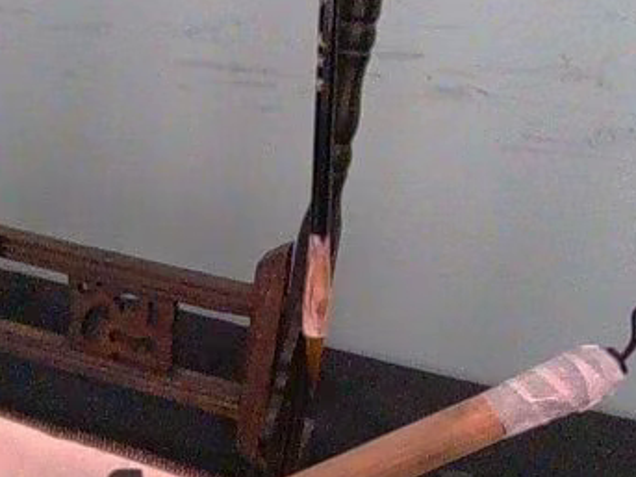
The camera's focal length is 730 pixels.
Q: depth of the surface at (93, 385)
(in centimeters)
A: The surface at (93, 385) has a depth from the camera of 36.6 cm.
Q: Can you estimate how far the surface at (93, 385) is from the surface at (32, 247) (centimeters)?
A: distance from the surface at (32, 247) to the surface at (93, 385) is roughly 10.3 cm
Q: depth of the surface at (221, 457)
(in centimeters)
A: The distance between the lens and the surface at (221, 457) is 33.7 cm.
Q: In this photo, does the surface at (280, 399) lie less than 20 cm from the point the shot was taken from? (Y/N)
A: N.
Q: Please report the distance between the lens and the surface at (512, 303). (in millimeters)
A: The surface at (512, 303) is at a depth of 430 mm.
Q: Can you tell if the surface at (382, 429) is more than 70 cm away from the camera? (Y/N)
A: N.
